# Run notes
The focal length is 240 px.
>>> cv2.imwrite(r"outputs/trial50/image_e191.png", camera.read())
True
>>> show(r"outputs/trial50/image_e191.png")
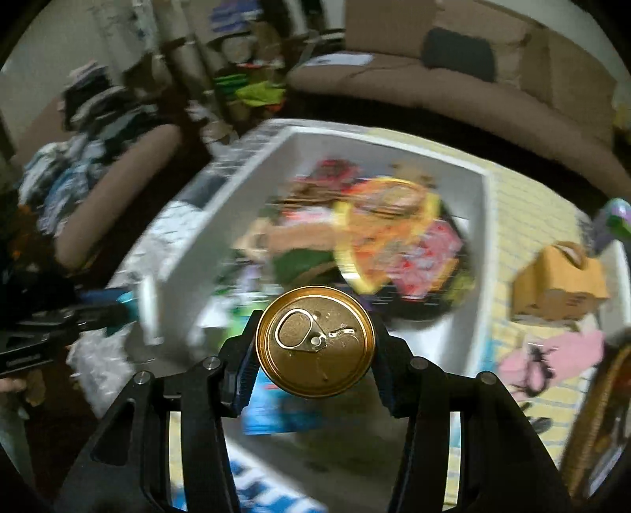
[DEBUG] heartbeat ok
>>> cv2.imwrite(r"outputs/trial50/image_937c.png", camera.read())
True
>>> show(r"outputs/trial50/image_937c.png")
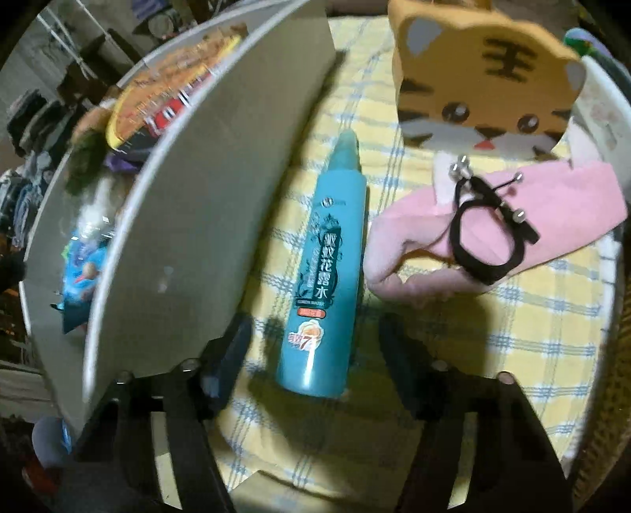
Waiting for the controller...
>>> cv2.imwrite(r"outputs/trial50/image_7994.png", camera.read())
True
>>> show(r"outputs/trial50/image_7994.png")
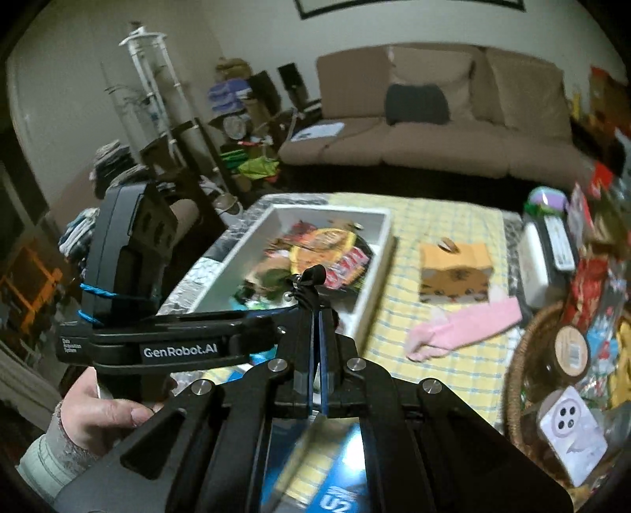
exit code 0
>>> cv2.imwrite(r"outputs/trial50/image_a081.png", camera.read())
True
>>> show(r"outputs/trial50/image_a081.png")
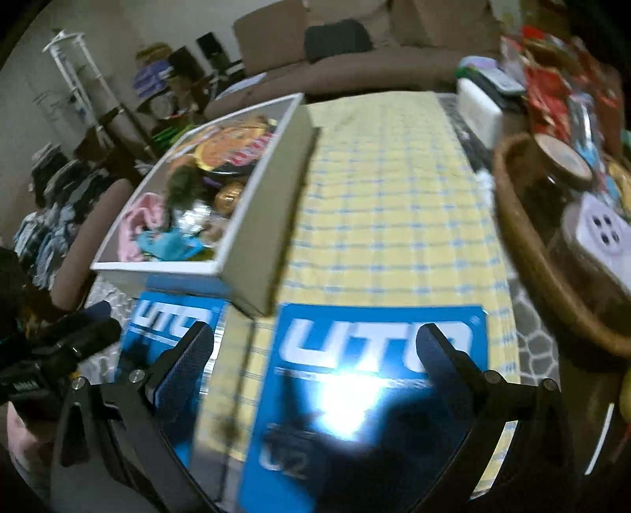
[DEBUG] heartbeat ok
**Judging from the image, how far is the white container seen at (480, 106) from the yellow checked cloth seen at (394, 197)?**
8.9 inches

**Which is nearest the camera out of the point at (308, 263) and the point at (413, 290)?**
The point at (413, 290)

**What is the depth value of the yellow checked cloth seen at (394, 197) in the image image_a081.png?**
12.4 inches

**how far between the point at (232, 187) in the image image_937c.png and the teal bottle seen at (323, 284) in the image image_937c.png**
2.8 inches

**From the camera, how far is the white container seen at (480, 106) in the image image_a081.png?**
10.5 inches

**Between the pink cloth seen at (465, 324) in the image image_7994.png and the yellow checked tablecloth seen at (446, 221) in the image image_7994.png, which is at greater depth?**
The yellow checked tablecloth

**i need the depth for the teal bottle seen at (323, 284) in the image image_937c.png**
4.7 inches

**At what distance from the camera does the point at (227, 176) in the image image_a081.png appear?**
12.9 inches

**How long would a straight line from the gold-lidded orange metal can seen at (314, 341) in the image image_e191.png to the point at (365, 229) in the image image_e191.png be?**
6.5 inches

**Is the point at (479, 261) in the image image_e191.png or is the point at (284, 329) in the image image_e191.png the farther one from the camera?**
The point at (479, 261) in the image image_e191.png

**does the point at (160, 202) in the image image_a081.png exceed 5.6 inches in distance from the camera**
Yes

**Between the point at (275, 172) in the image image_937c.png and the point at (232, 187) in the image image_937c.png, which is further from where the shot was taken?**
The point at (275, 172) in the image image_937c.png

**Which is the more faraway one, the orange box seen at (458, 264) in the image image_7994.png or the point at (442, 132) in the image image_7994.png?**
The point at (442, 132) in the image image_7994.png

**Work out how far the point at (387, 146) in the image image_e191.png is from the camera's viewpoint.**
12.0 inches

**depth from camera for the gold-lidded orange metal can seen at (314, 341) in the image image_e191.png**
3.6 inches

